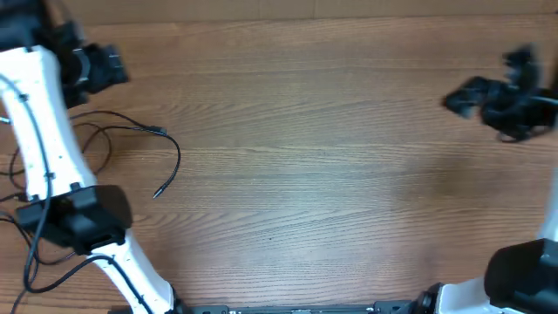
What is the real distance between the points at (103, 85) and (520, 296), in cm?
65.3
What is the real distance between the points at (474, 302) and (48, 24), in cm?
68.5
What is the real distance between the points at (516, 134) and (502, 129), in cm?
3.2
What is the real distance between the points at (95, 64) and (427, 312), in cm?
70.5
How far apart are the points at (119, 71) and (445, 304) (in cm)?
65.9
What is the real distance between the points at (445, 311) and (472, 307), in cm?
8.7
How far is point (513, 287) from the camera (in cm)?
44.0
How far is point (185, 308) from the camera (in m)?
0.727
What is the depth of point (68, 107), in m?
0.666
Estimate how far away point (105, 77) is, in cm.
63.5
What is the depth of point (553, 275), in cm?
40.6
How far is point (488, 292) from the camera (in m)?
0.485
